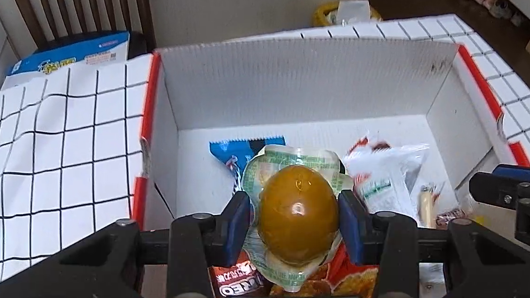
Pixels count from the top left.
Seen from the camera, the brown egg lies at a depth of 4.8 inches.
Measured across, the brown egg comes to 1.2 inches.
